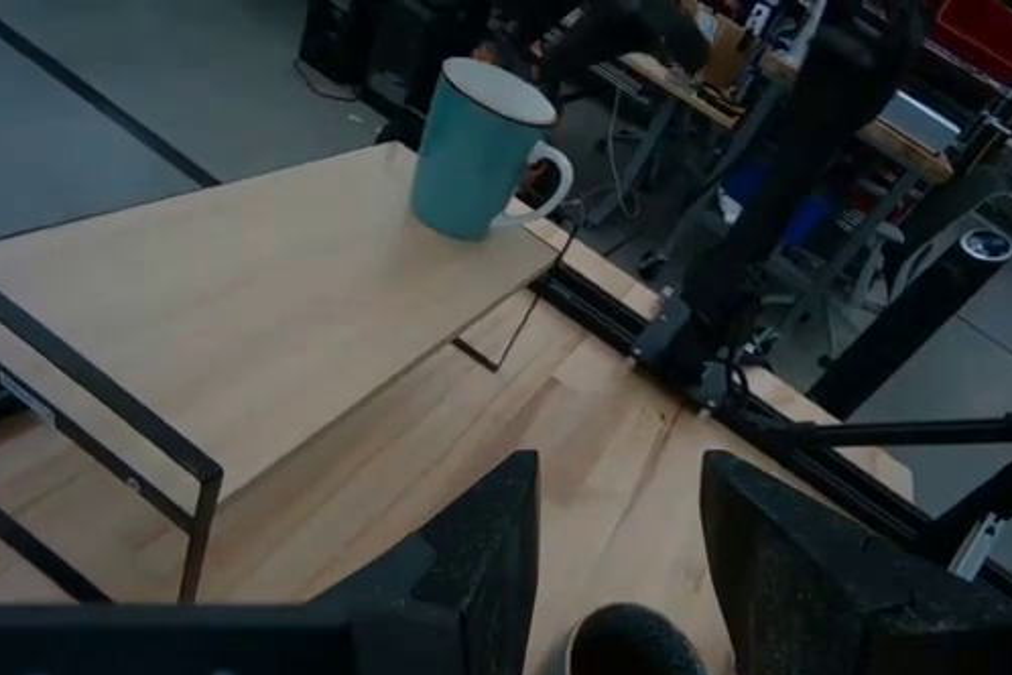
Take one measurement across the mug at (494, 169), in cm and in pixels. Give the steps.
True size ≈ 13.1 cm
Edges: (477, 239), (518, 77)
Apparent size = √((518 − 477)² + (239 − 77)²) = 167 px
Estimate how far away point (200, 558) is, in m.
0.316
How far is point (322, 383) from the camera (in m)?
0.378
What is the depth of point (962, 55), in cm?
340.3
